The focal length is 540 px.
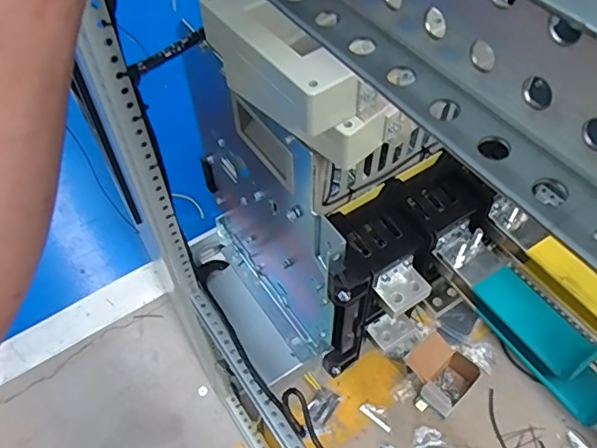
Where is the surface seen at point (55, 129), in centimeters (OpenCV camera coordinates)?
(-9.4, -3.7, 21.0)

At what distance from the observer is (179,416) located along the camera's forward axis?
4.487 feet

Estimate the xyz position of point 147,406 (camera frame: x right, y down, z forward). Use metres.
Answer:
(-0.386, 0.466, 1.381)

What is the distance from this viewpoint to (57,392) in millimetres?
1408

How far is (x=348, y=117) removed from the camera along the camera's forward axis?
1.504ft

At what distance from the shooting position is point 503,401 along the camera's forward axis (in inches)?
54.80

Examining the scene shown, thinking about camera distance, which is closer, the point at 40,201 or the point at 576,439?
the point at 40,201

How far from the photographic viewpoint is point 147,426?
4.466ft

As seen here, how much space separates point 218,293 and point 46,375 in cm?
79.5

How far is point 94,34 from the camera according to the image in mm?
521

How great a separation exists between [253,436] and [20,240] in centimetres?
121.6

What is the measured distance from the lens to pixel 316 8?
0.198 metres

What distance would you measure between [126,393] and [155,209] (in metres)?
0.845

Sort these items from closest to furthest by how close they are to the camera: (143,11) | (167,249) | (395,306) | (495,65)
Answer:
1. (495,65)
2. (143,11)
3. (395,306)
4. (167,249)

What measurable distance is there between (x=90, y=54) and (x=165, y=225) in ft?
0.912

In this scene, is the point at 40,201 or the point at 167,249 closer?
the point at 40,201

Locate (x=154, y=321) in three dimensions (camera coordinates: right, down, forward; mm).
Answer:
(-400, 272, 1508)

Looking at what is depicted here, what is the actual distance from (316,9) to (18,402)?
4.903 feet

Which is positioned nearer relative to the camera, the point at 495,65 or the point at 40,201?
the point at 495,65

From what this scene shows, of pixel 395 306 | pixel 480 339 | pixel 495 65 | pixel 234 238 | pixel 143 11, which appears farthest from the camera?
pixel 480 339

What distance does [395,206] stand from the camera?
2.186 ft

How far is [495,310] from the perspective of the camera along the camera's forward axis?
644mm

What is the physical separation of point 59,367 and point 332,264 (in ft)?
3.762
